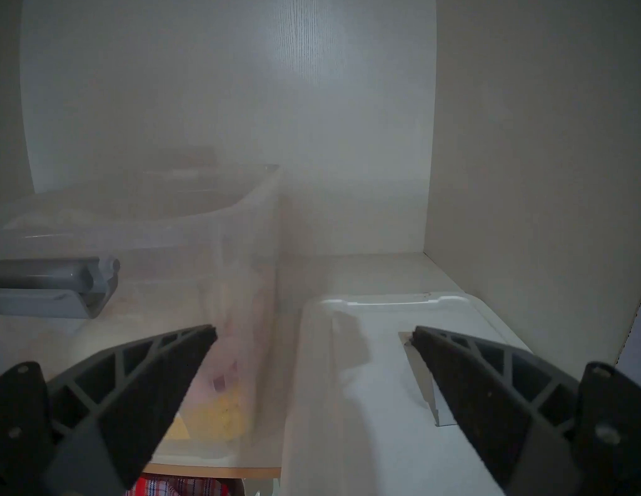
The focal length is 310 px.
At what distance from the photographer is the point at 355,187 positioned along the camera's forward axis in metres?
0.69

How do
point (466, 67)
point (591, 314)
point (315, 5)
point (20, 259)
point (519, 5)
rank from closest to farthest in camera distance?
point (20, 259)
point (591, 314)
point (519, 5)
point (466, 67)
point (315, 5)

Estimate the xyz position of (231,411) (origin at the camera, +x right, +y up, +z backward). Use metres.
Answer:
(-0.075, -0.139, -0.245)

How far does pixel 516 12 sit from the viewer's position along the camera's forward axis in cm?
33.1

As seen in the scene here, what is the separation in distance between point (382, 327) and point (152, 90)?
25.82 inches

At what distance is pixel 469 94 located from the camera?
0.49 metres

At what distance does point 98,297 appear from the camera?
15.5cm

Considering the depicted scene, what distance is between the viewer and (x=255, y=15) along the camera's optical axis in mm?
556

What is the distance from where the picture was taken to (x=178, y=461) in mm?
252

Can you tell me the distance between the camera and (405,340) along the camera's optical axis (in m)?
0.40

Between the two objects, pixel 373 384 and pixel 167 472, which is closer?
pixel 167 472

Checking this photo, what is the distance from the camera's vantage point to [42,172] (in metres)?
0.63

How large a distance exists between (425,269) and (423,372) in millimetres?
345

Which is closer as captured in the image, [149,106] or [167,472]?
[167,472]

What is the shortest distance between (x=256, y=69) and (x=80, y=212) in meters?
0.43

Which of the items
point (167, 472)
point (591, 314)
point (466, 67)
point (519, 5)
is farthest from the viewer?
point (466, 67)

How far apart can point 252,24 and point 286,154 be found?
0.28 metres

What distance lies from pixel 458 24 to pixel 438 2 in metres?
0.12

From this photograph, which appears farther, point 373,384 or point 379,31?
point 379,31

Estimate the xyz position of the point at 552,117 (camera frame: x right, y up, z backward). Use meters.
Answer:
(0.269, 0.151, -0.310)

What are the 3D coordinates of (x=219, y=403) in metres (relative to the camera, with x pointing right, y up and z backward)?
(-0.082, -0.127, -0.237)

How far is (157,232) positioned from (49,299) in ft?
0.21

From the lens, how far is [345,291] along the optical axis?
0.56 meters
